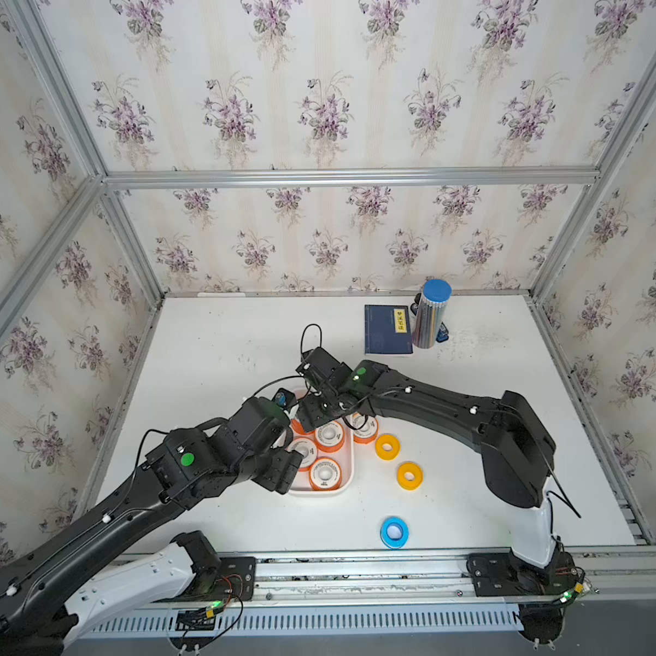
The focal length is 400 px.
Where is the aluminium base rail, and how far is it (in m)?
(299, 593), 0.737 m
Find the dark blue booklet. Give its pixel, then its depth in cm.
(387, 327), 114.0 cm
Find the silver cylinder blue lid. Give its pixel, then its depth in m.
(431, 318), 1.009 m
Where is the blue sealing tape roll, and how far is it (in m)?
(394, 532), 0.800 m
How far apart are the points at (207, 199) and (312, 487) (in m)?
0.756
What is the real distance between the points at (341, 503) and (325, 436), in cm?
14.6
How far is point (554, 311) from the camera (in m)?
1.219
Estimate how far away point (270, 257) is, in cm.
117.7
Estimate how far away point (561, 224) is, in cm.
109.5
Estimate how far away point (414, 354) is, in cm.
108.3
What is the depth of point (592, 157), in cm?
95.9
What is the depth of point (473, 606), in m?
0.726
